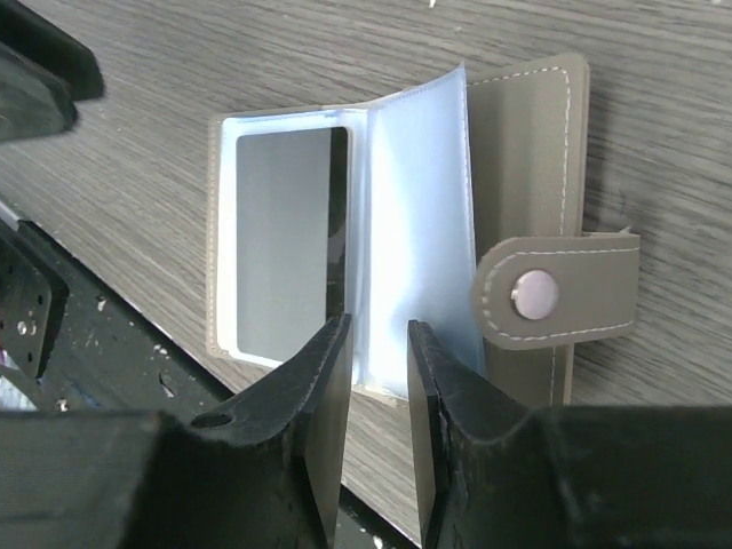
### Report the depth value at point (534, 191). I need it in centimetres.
It's about 12.6 cm away.

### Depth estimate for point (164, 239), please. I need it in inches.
It's 9.6 in away.

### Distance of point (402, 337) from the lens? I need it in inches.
Looks like 6.2 in.

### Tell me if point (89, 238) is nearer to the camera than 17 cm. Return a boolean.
False

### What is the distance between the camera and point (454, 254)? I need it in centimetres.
It's 13.8 cm away.

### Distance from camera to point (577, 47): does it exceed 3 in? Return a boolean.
True

